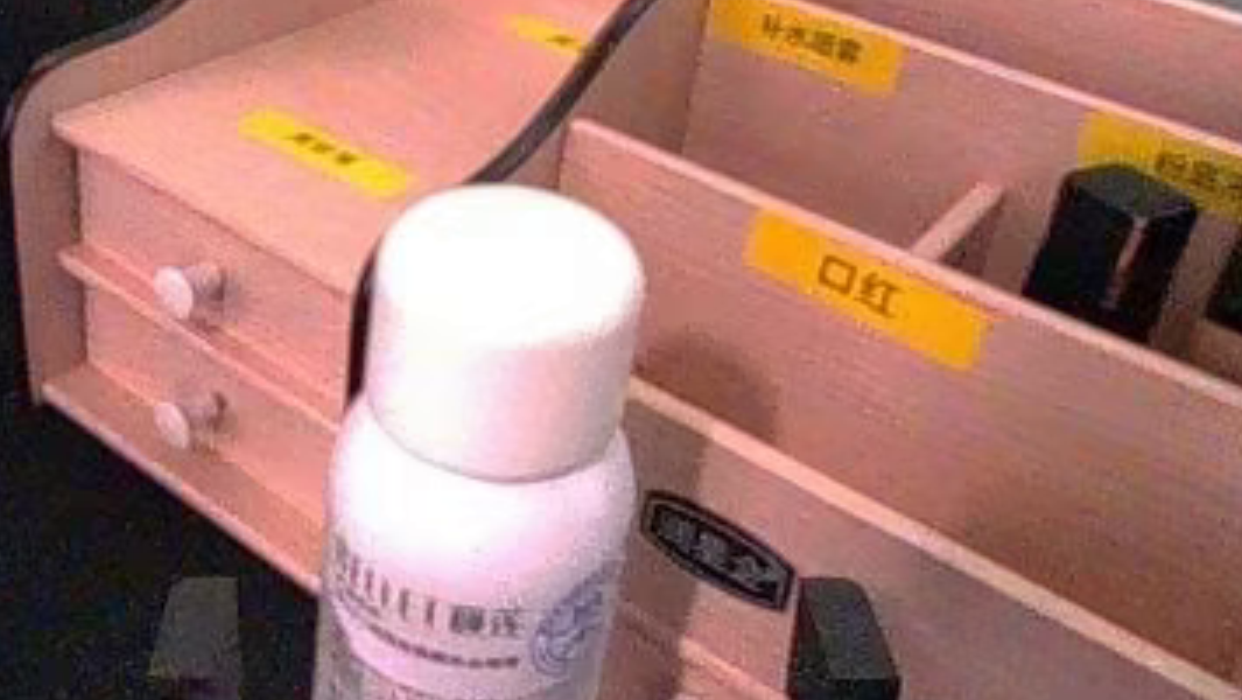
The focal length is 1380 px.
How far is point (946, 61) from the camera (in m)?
0.314
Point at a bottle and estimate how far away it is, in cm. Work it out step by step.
Location: (481, 477)
Opposite edges: (328, 553), (617, 576)
Size in pixels = √((617 - 328)² + (576 - 553)²) = 290 px
Real size ≈ 4.0 cm
Depth = focal length · real size / size in pixels = 1380 · 4.0 / 290 = 19.0 cm
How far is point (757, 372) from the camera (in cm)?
30.1
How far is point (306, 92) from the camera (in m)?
0.361
